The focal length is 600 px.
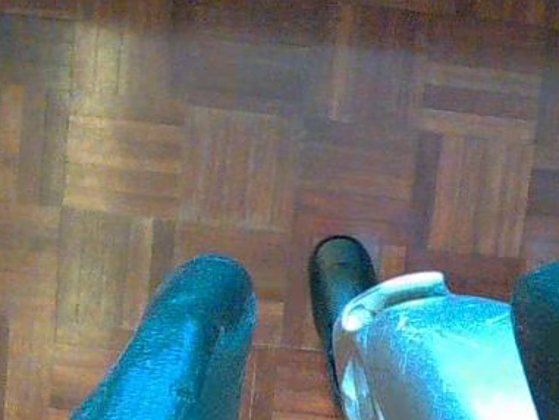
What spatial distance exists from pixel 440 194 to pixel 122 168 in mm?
345

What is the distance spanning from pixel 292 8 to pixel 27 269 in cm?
40.4

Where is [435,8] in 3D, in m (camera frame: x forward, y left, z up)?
(0.630, -0.166, 0.214)

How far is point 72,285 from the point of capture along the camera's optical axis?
2.191 feet

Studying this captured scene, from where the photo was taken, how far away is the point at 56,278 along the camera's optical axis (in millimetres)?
670

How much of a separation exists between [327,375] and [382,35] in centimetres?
37.4

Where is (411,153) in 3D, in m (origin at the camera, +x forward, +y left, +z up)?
(0.633, -0.143, 0.060)

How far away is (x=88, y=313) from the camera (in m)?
0.664

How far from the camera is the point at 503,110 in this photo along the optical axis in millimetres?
626

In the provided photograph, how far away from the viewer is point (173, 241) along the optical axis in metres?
0.653

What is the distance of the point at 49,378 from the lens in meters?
0.670

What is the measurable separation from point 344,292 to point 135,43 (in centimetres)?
34.5

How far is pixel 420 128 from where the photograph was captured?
633 millimetres

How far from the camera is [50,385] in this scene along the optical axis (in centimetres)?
66.9

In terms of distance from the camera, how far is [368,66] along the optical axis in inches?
25.06

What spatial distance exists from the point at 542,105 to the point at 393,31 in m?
0.179

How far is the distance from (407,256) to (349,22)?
0.843 ft

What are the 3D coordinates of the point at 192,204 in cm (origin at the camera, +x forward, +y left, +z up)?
(65.3, 9.2, 0.4)
